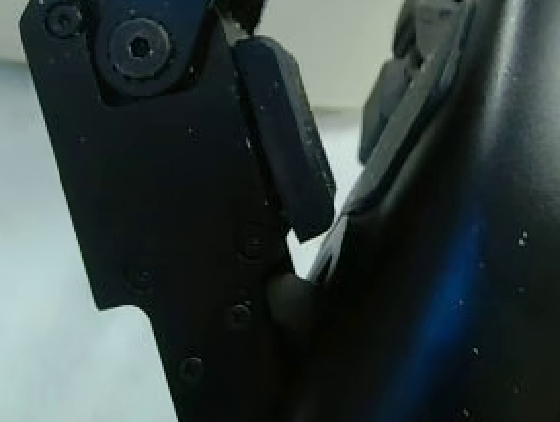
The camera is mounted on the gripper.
The spot at (264,319) is how far from the camera (inches)? A rough figure will do.
Answer: 3 inches.
How far away does the spot at (55,315) sit from the point where this was shot?
[a] 2 inches
[b] 15 inches
[c] 7 inches
[d] 4 inches
Answer: c
Please give distance of the spot at (141,253) from the spot at (264,413).
[a] 6 inches
[b] 2 inches
[c] 1 inch
[d] 3 inches
Answer: c
Please report the distance between the lens and the spot at (264,413).
[a] 3 inches
[b] 5 inches
[c] 1 inch
[d] 2 inches
Answer: a
Is the spot at (141,253) at less than 4 inches from the camera?
[a] Yes
[b] No
Answer: a
Could you work out the distance between the spot at (55,315) and the spot at (264,319)?
[a] 1 inch
[b] 5 inches
[c] 3 inches
Answer: b
